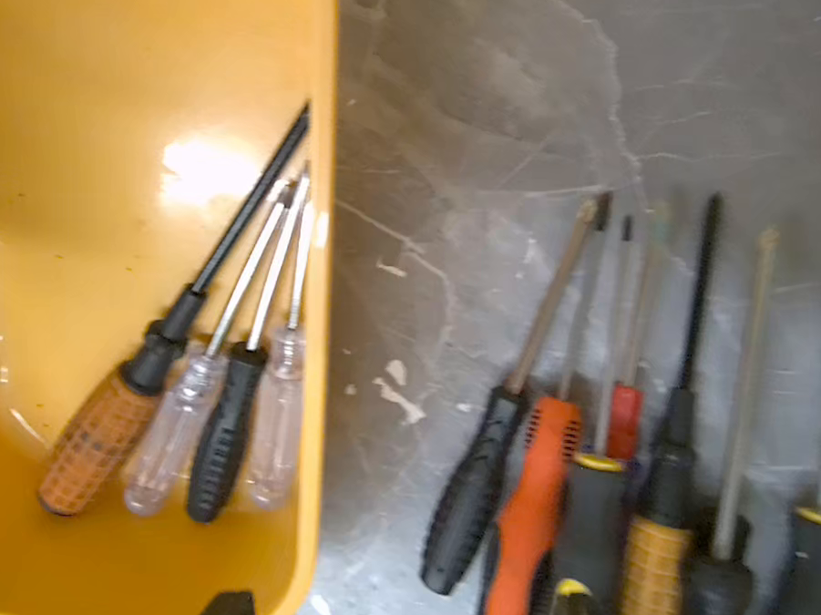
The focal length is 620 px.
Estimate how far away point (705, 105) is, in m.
0.22
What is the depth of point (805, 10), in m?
0.21
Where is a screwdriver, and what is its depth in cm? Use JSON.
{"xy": [477, 480], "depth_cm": 22.1}
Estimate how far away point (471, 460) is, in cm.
22.4
